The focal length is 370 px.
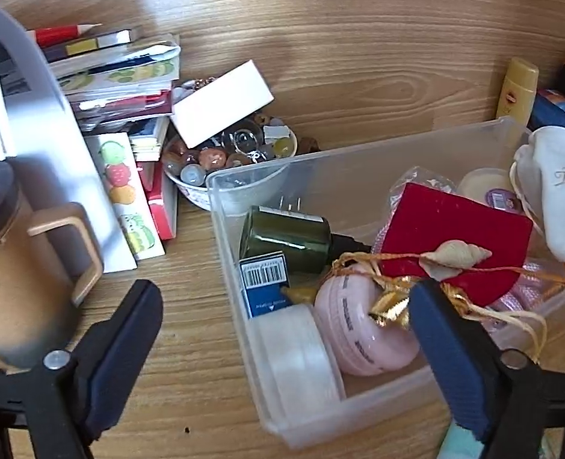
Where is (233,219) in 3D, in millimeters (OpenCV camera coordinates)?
(-34, -7, 257)

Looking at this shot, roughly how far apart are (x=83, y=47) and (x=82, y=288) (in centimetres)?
16.6

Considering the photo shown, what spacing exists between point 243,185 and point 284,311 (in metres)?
0.103

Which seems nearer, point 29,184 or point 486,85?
point 29,184

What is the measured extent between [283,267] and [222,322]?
5.9 cm

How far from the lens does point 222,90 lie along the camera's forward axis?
0.783ft

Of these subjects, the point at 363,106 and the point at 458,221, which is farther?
the point at 363,106

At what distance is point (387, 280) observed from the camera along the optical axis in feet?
0.535

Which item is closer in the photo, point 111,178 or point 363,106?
point 111,178

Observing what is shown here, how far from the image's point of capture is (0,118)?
0.380 feet

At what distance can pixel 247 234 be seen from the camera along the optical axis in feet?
0.729

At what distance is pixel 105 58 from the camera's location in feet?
0.675

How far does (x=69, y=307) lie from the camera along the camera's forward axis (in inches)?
8.36

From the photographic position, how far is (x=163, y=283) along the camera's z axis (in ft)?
0.844

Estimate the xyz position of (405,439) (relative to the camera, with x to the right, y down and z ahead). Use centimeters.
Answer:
(6.6, 11.7, 17.1)

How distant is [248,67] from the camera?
0.233 meters

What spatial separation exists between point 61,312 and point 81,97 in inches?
5.24

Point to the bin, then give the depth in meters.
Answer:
(407, 153), 0.252 meters
